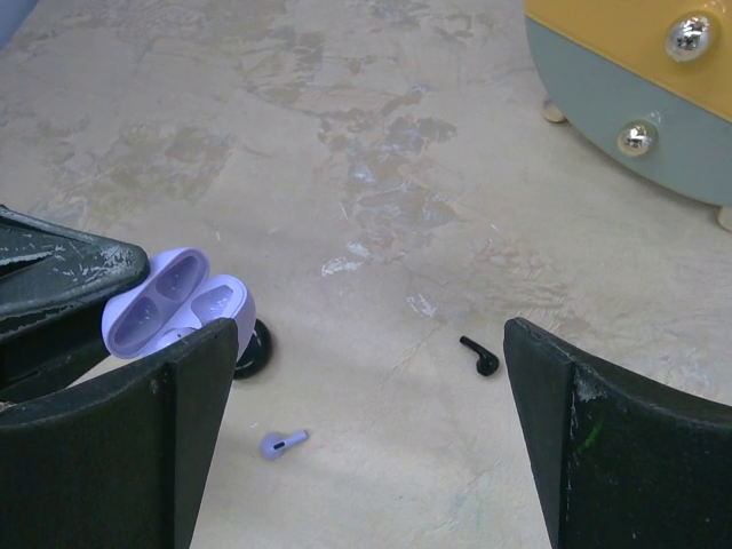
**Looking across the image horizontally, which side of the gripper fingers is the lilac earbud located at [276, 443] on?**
left

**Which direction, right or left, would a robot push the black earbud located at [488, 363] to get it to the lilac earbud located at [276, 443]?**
left

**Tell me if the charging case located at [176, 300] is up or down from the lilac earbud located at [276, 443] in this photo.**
up

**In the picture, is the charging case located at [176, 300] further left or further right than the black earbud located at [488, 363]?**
left

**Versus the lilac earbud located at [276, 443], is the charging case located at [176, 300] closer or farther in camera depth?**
closer

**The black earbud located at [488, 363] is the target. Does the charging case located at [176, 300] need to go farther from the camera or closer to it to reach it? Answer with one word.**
farther

